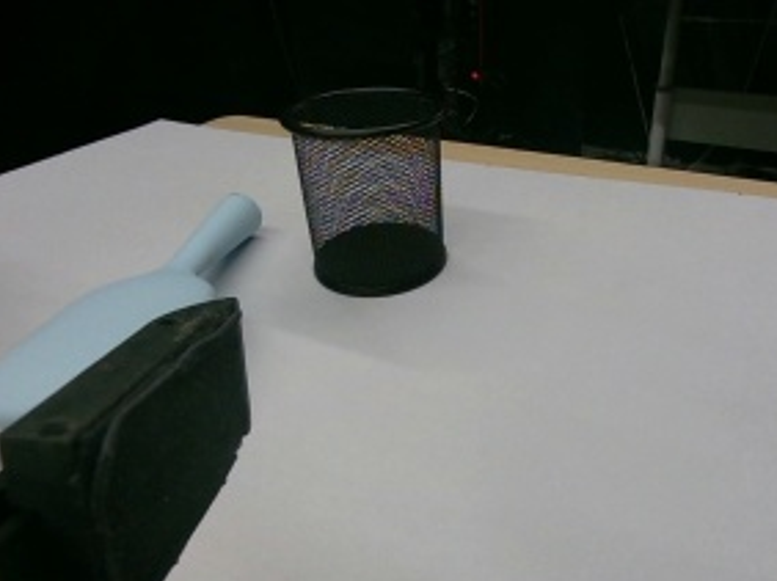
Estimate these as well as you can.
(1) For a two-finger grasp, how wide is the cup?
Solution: 7.4 cm
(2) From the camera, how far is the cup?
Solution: Depth: 29.3 cm.
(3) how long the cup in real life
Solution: It's 12.3 cm long.
